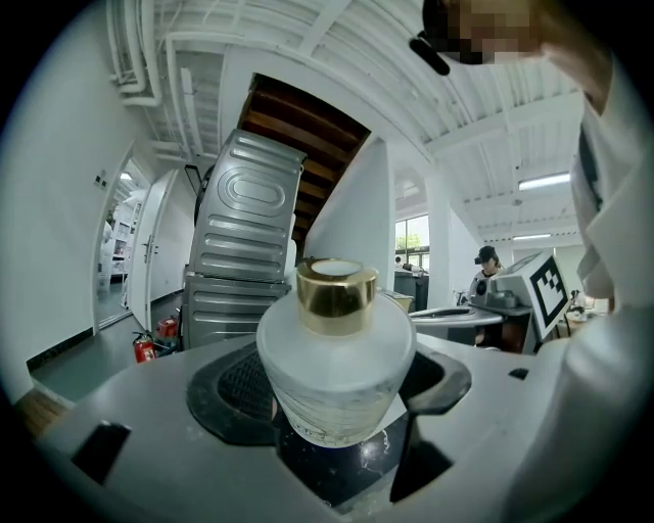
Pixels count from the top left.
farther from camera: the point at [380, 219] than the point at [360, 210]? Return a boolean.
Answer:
False
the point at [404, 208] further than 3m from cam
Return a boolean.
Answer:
True
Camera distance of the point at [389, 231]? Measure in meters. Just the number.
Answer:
1.22
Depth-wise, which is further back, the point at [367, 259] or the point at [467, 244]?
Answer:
point at [467, 244]
